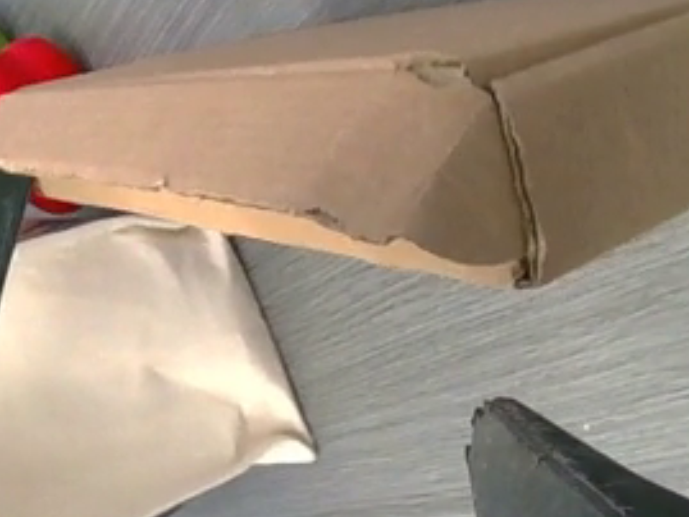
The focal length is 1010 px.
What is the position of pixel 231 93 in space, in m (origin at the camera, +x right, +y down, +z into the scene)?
(-0.022, -0.032, 0.193)

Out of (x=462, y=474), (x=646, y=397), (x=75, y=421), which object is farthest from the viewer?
(x=75, y=421)

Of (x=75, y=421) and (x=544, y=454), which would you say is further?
(x=75, y=421)

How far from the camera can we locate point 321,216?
0.15 metres

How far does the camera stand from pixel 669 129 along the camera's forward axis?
16.9cm

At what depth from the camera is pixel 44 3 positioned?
0.56 m

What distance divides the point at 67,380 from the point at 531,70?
0.35 meters

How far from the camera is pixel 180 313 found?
1.521ft

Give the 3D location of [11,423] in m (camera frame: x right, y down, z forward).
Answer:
(-0.151, 0.075, 0.440)

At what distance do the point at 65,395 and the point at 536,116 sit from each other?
0.35 metres

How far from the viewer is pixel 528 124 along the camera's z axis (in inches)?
5.83

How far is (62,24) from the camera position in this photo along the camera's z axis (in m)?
0.55

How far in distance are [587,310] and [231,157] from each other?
0.599 ft

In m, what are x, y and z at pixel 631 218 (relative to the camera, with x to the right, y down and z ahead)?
(0.045, -0.006, 0.166)

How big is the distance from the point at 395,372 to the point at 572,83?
0.28m

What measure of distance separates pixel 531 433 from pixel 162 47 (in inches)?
15.14

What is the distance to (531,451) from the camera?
0.12 m

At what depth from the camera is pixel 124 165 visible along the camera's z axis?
0.690 ft

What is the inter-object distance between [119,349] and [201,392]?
0.148ft

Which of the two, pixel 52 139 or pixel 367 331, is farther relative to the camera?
pixel 367 331

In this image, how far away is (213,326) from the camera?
0.47m

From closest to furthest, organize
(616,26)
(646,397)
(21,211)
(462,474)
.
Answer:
(616,26) → (21,211) → (646,397) → (462,474)

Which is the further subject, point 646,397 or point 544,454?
point 646,397
